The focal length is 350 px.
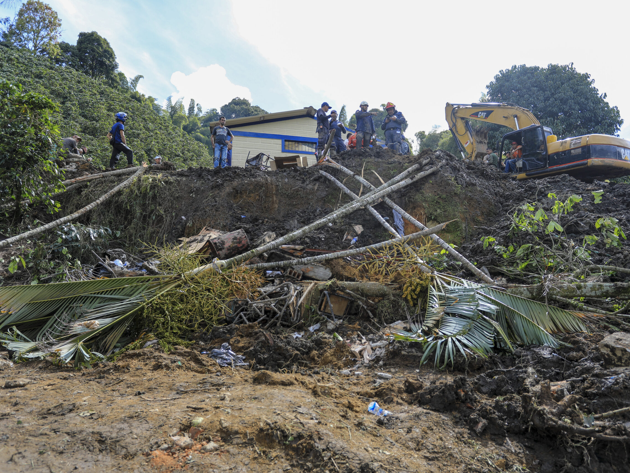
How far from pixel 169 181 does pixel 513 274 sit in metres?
7.19

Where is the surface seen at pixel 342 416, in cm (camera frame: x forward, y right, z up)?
(242, 19, -124)

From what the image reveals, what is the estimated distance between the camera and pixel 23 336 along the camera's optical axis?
358cm

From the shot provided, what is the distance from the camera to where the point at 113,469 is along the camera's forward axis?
6.04 ft

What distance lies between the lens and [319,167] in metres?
8.71

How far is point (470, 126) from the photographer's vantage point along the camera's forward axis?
11.8 meters

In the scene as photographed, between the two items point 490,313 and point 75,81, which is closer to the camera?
point 490,313

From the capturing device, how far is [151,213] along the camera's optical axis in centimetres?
783

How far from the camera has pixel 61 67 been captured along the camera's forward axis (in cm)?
2252

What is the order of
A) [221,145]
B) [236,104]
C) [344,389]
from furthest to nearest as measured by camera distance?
1. [236,104]
2. [221,145]
3. [344,389]

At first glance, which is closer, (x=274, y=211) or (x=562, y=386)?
(x=562, y=386)

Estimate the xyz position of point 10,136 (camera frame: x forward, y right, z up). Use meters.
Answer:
(5.57, -4.63, 1.53)

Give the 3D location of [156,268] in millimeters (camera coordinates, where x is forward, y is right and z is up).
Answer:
(4753, -2095, -425)

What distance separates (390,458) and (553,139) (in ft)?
33.3

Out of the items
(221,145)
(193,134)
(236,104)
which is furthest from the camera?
(236,104)

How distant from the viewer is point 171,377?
121 inches

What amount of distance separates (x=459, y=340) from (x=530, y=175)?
8.27 m

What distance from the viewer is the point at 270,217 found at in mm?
7941

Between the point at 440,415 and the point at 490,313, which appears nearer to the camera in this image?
the point at 440,415

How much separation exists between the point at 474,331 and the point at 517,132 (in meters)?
8.53

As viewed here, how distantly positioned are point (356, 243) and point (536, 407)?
441 centimetres

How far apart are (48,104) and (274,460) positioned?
6.35m

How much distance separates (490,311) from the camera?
10.7 ft
